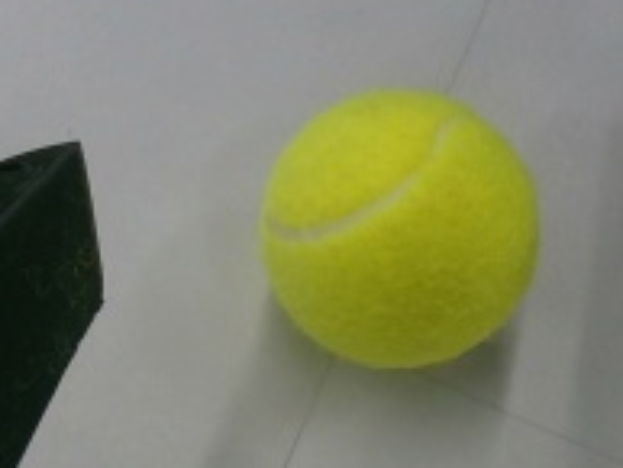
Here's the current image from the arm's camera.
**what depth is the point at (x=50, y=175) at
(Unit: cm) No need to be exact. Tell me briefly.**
I'd say 9 cm.

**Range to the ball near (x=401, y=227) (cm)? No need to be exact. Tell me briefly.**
I'd say 14 cm.

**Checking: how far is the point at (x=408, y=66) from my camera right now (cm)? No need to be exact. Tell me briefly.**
That's 26 cm.

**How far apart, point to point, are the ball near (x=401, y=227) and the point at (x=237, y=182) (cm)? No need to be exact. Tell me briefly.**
Just about 9 cm.

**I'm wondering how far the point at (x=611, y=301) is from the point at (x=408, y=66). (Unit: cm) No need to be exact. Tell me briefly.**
The distance is about 11 cm.

